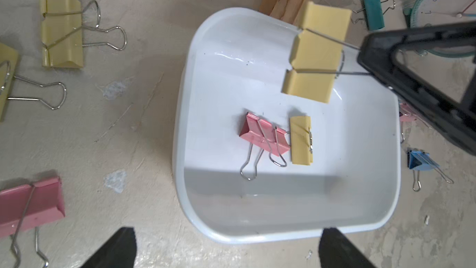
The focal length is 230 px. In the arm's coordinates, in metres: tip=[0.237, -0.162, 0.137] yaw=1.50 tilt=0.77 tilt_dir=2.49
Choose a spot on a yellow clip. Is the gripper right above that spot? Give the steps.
Yellow clip: pixel (315, 52)
Going straight down, the gripper lands at: (186, 204)
Error right in the picture ≈ 0.056 m
Error up in the picture ≈ 0.085 m
Picture right, in the arm's axes = (cos(yaw), sin(yaw)) = (cos(1.50), sin(1.50)) = (0.071, 0.997)
Picture up, in the arm's axes = (-sin(yaw), cos(yaw)) = (-0.997, 0.071)
Move = error right × picture right + error up × picture up = 0.056 × (0.071, 0.997) + 0.085 × (-0.997, 0.071) = (-0.081, 0.062) m
Goal = tip + move = (0.237, -0.162) + (-0.081, 0.062) = (0.156, -0.100) m
Distance to move = √((-0.081)² + 0.062²) = 0.102 m
Lined up (within 0.02 m)? 0.102 ≥ 0.02, so no
